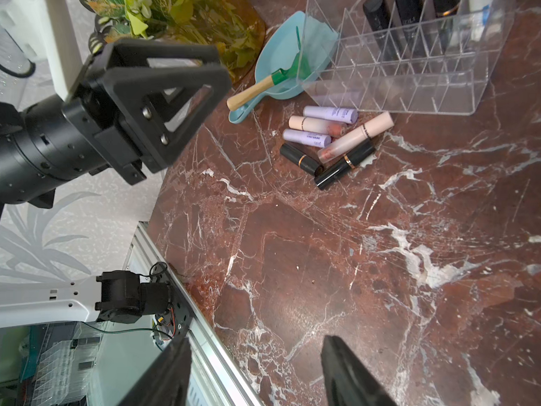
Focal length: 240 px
Query: so is the wooden handle left of the tool tip or what
1: No
2: Yes
Result: 2
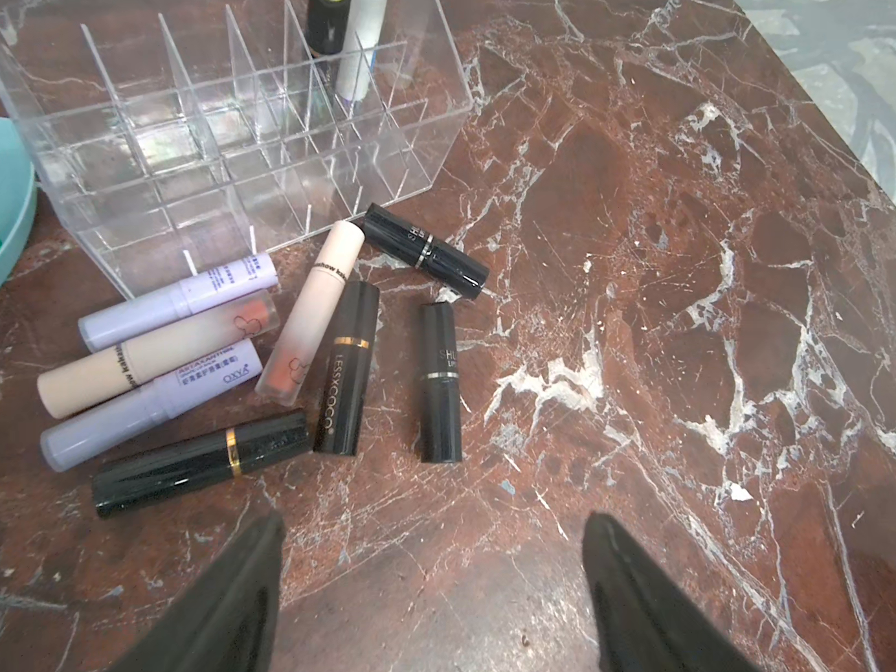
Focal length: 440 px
Query: so is the organizer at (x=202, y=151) left of the tool tip or what
1: Yes
2: No
Result: 1
